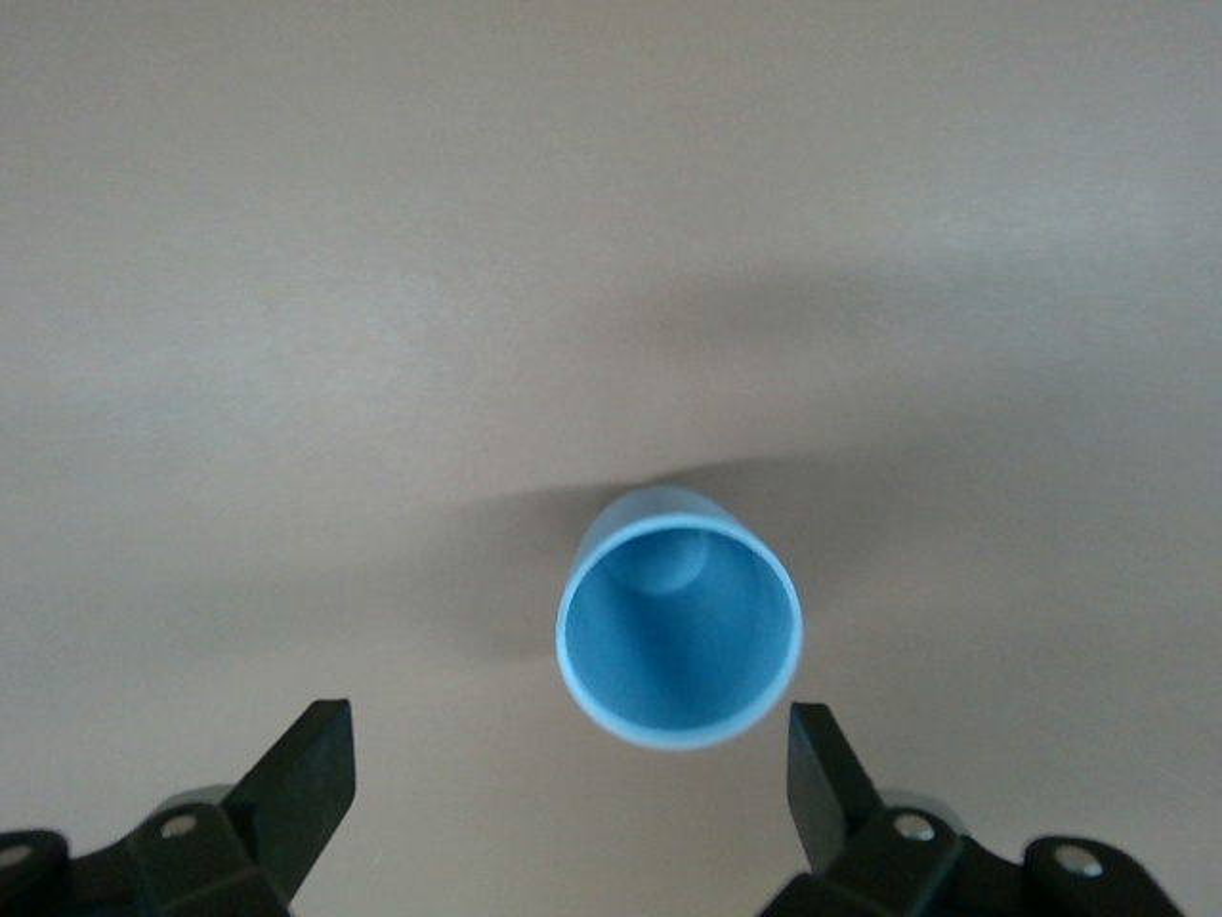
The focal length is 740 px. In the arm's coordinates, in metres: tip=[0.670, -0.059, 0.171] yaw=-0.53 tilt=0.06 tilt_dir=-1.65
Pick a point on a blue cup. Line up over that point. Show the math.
Blue cup: at (680, 610)
Spot straight below the gripper: (579, 626)
Offset right in the picture ≈ 0.041 m
Offset up in the picture ≈ -0.022 m, after correcting for the viewing angle (in raw pixels, the point is above the landing spot)
Picture right, in the arm's axes = (cos(yaw), sin(yaw)) = (cos(-0.53), sin(-0.53)) = (0.863, -0.506)
Picture up, in the arm's axes = (-sin(yaw), cos(yaw)) = (0.506, 0.863)
Move = offset right × picture right + offset up × picture up = 0.041 × (0.863, -0.506) + (-0.022) × (0.506, 0.863) = (0.024, -0.040) m
Target = tip + move = (0.670, -0.059) + (0.024, -0.040) = (0.694, -0.099) m
Length of the move = √(0.024² + (-0.040)²) = 0.047 m
Lined up already (within 0.02 m)? 0.047 ≥ 0.02, so no
